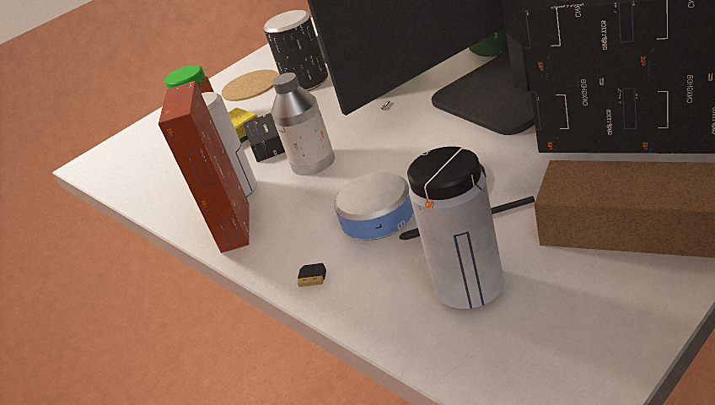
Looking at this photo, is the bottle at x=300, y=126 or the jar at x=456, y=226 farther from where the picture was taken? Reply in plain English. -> The bottle lies farther out.
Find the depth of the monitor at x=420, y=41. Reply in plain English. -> 795 mm, roughly.
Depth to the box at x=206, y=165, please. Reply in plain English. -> Maybe 724 mm.
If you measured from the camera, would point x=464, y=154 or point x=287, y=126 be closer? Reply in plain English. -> Point x=464, y=154 is closer.
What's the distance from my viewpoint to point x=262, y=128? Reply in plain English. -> Estimated at 957 mm.
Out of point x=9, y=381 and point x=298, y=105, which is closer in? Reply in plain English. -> Point x=298, y=105 is closest.
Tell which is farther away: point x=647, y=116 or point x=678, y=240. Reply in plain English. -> Looks like point x=647, y=116.
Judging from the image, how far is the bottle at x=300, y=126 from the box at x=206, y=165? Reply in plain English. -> Straight line: 155 mm.
